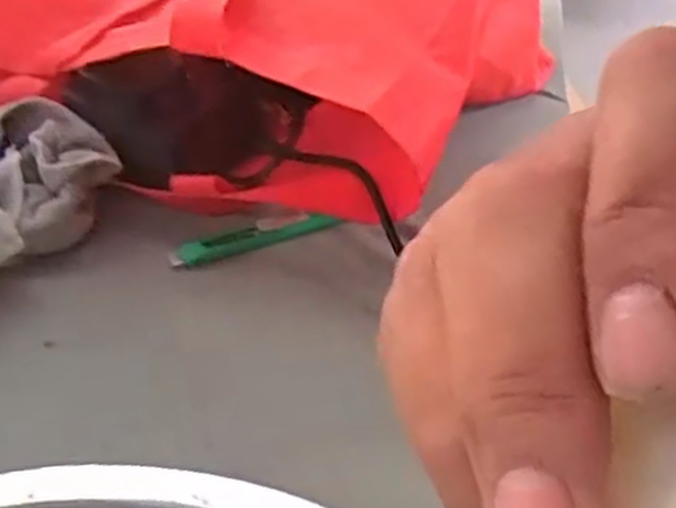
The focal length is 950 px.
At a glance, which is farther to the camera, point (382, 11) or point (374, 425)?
point (382, 11)

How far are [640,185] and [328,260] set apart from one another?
1.167 ft

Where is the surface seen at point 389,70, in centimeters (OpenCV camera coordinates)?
(2.4, -8.4, 43.6)

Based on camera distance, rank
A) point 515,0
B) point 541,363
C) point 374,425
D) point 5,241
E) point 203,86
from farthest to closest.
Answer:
point 515,0 > point 203,86 > point 5,241 > point 374,425 > point 541,363

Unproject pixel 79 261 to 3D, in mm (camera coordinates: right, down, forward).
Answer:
(-125, 4, 474)

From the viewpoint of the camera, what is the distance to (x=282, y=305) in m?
0.446

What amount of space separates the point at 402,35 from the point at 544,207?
33.7 cm

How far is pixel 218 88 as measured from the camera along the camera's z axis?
489 mm

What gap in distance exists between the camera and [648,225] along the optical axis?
0.398 ft

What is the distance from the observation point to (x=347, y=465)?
37.7cm

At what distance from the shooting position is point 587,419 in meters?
0.124

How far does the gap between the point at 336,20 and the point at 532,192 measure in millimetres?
335

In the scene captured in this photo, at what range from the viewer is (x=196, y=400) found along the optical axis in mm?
397

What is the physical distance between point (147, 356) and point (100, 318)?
0.038 m

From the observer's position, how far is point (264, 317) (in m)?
0.438

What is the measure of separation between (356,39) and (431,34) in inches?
1.54

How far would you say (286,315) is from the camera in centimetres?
43.9

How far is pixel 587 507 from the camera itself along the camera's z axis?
0.401ft

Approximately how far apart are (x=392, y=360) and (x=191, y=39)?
282 millimetres

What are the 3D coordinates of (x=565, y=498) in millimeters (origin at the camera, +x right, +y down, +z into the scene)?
(30, 32, 123)

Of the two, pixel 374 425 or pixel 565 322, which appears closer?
pixel 565 322

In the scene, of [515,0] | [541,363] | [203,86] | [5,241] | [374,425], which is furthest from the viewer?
[515,0]

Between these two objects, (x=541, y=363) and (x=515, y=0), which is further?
(x=515, y=0)
